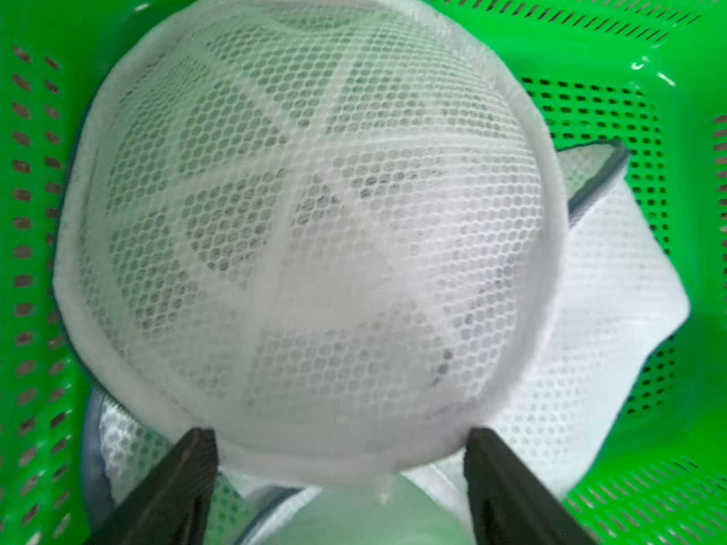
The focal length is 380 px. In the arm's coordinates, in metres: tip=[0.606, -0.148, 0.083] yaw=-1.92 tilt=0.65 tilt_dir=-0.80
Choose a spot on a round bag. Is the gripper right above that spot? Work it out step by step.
Round bag: pixel (310, 223)
Going straight down, the gripper lands at: (340, 447)
Offset right in the image ≈ -0.009 m
Offset up in the image ≈ 0.052 m
Image right, in the arm's axes = (cos(yaw), sin(yaw)) = (cos(-1.92), sin(-1.92)) = (-0.342, -0.940)
Image up, in the arm's axes = (-sin(yaw), cos(yaw)) = (0.940, -0.342)
Move = offset right * image right + offset up * image up = -0.009 * (-0.342, -0.940) + 0.052 * (0.940, -0.342) = (0.052, -0.009) m
Target = tip + move = (0.606, -0.148) + (0.052, -0.009) = (0.658, -0.157) m
Distance to move = sqrt(0.052^2 + (-0.009)^2) = 0.053 m
Lined up (within 0.02 m)? 0.053 >= 0.02, so no
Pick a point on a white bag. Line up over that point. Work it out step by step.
White bag: pixel (619, 305)
Going straight down, the gripper lands at: (340, 447)
Offset right in the image ≈ 0.098 m
Offset up in the image ≈ 0.030 m
Image right, in the arm's axes = (cos(yaw), sin(yaw)) = (cos(-1.92), sin(-1.92)) = (-0.342, -0.940)
Image up, in the arm's axes = (-sin(yaw), cos(yaw)) = (0.940, -0.342)
Move = offset right * image right + offset up * image up = 0.098 * (-0.342, -0.940) + 0.030 * (0.940, -0.342) = (-0.005, -0.102) m
Target = tip + move = (0.606, -0.148) + (-0.005, -0.102) = (0.601, -0.250) m
Distance to move = sqrt((-0.005)^2 + (-0.102)^2) = 0.102 m
Lined up already (within 0.02 m)? 0.102 >= 0.02, so no
